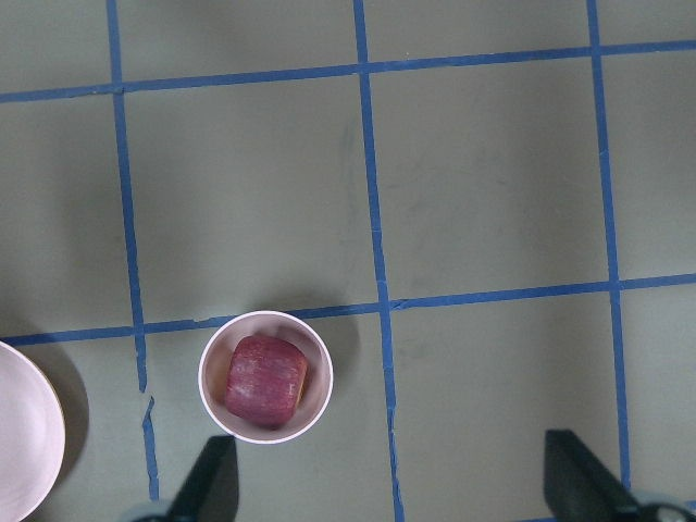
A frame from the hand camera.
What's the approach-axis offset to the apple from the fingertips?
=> 285 mm
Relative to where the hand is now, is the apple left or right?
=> left
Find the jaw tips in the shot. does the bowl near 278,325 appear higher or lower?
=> higher
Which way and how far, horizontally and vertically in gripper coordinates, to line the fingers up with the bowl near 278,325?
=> left by 83 mm / down by 36 mm
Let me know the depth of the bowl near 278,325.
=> 484 mm
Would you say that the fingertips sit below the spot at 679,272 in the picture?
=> yes
